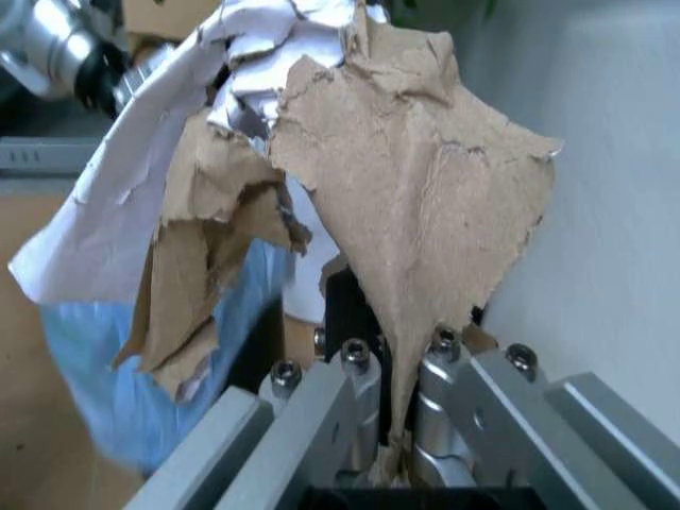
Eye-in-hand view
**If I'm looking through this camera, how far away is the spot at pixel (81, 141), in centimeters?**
Its depth is about 122 cm.

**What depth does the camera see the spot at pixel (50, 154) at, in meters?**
About 1.18 m.

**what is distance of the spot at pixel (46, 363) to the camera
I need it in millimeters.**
About 668 mm.

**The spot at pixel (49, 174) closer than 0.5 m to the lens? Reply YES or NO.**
NO

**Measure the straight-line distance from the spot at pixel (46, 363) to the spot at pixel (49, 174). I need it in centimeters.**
79 cm or so.

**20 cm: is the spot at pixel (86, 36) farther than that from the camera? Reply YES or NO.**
YES

